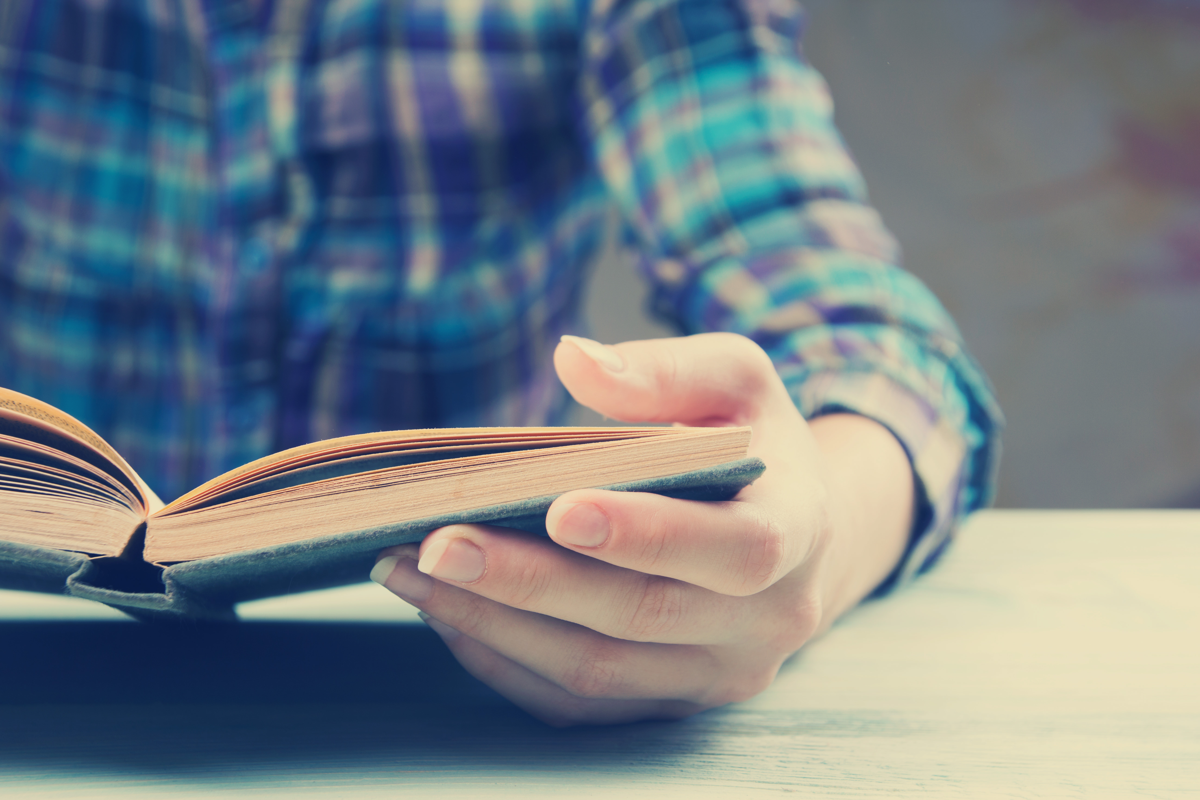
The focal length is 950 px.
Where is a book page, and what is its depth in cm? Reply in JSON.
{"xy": [429, 489], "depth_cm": 18.3}
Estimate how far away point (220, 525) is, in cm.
18.6
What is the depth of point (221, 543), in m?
0.18
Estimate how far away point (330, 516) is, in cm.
18.2
